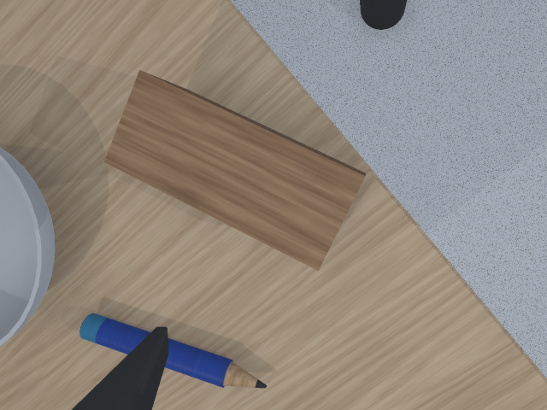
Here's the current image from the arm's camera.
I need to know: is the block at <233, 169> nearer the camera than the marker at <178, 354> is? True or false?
True.

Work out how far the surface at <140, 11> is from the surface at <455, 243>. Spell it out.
Eighty centimetres.

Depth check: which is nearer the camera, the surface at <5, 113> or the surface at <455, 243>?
The surface at <5, 113>.

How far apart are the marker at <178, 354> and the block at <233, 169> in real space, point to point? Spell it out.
Fifteen centimetres.

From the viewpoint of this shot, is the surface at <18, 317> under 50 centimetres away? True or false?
True.

